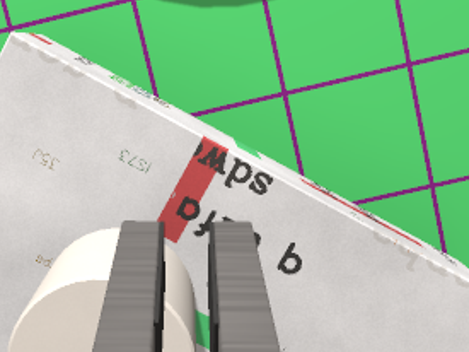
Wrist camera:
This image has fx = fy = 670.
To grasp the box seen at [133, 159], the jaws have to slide left.
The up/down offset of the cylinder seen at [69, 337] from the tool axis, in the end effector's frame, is 6.7 cm down.
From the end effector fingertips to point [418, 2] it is 19.9 cm.
